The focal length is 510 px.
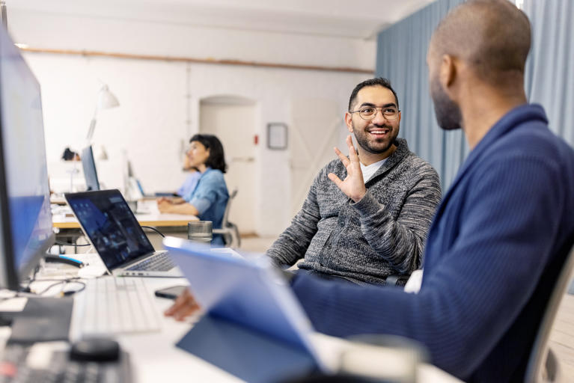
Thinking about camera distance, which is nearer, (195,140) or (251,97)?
(195,140)

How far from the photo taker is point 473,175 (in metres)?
1.03

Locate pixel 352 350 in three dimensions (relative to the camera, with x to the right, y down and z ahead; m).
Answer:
(0.08, 0.19, 0.60)

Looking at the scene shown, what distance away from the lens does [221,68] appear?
7879mm

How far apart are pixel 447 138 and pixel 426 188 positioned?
15.3 ft

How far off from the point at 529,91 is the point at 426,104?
6.35ft

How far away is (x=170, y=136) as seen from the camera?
775cm

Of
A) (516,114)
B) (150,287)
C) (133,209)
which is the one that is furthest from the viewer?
(133,209)

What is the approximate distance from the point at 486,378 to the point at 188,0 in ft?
22.2

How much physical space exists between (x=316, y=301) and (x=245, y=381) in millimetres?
243

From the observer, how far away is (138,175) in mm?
7609

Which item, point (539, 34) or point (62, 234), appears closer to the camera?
point (62, 234)

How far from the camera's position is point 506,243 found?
86 cm

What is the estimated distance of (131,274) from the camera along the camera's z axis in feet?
5.03

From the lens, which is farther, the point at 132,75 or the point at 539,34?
the point at 132,75

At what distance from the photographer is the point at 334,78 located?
8.43 meters

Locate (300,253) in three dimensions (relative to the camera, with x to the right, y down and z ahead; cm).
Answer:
(6, 28, 233)

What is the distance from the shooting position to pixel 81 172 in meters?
5.04

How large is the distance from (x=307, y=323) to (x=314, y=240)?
1293 millimetres

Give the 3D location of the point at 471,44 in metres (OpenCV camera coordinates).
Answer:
(0.40, -0.31, 1.08)

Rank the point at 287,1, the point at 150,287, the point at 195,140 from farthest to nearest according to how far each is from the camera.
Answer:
the point at 287,1 → the point at 195,140 → the point at 150,287

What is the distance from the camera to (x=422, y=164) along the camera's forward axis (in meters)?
2.12

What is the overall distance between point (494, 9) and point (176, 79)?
7089mm
